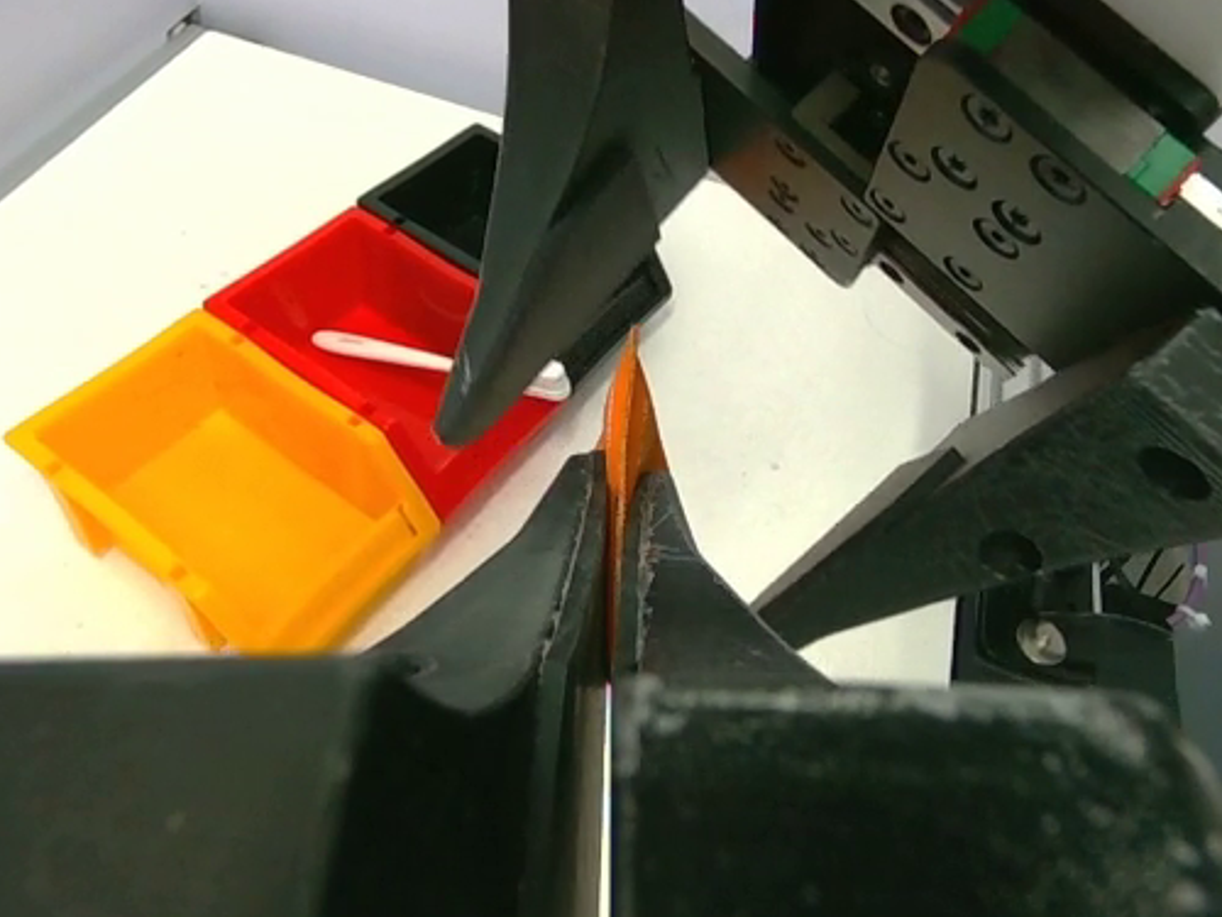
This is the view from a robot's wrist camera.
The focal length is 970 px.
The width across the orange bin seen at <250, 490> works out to 122 mm.
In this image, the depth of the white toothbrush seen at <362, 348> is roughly 611 mm.
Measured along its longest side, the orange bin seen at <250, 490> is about 183 mm.
